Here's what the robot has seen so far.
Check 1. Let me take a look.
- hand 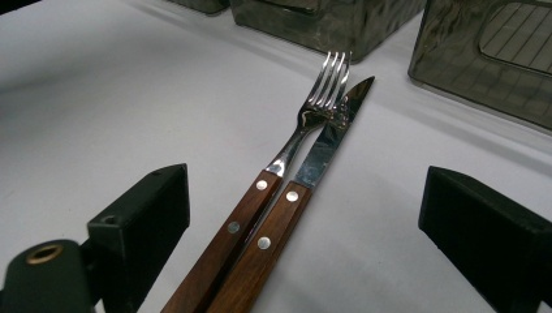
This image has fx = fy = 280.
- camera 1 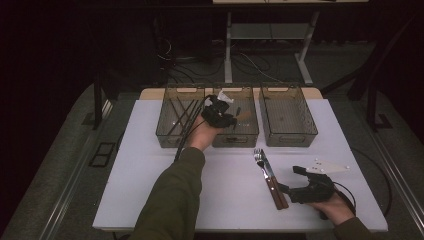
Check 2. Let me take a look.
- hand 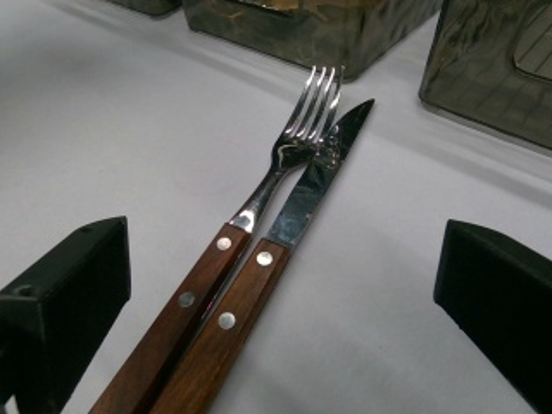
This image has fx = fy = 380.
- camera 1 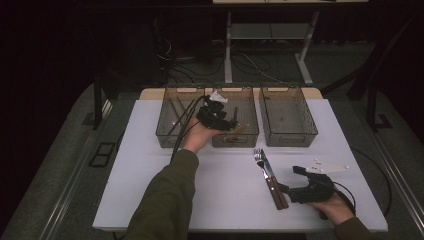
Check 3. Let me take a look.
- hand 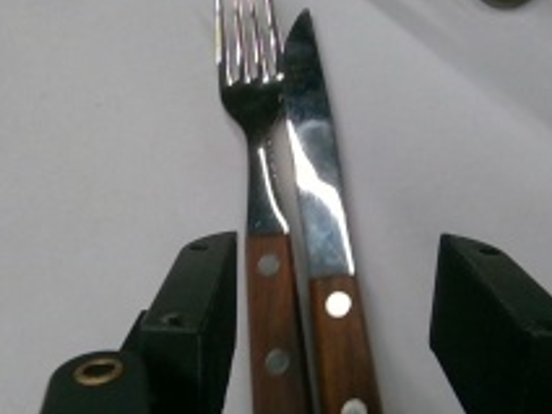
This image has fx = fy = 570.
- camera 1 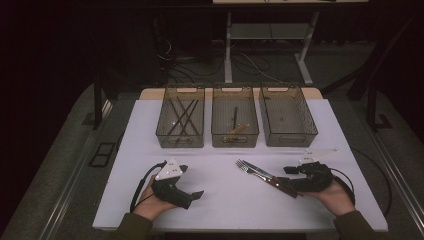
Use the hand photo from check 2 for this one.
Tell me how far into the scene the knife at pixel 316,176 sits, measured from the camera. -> Judging by eye, the knife at pixel 316,176 is 173 mm from the camera.
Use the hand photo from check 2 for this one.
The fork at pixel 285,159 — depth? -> The distance between the lens and the fork at pixel 285,159 is 183 mm.
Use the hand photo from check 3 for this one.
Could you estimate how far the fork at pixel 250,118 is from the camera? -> The fork at pixel 250,118 sits 187 mm from the camera.
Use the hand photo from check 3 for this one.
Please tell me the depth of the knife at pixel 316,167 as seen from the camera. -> The knife at pixel 316,167 sits 171 mm from the camera.
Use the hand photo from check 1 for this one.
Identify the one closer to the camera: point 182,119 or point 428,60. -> In the comparison between point 182,119 and point 428,60, the closer to the camera is point 428,60.
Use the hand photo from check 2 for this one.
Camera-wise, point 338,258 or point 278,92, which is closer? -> Between point 338,258 and point 278,92, the lens is nearest to point 338,258.
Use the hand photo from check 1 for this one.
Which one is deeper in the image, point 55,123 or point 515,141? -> Looking at point 515,141 and point 55,123, the one further back is point 55,123.
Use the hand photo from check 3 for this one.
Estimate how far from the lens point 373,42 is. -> Looking through the camera, point 373,42 is about 201 mm away.
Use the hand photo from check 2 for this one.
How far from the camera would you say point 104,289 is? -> The estimated depth of point 104,289 from the camera is 74 mm.
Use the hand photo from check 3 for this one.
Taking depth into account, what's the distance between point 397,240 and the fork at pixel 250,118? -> The real-world distance between point 397,240 and the fork at pixel 250,118 is approximately 63 mm.
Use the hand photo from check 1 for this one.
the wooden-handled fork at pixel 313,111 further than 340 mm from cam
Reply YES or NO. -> NO
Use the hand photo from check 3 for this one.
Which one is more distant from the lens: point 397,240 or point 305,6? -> Ranking point 397,240 and point 305,6 by depth, the farther comes out as point 305,6.
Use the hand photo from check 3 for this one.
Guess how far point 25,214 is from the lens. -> The depth of point 25,214 is 179 mm.
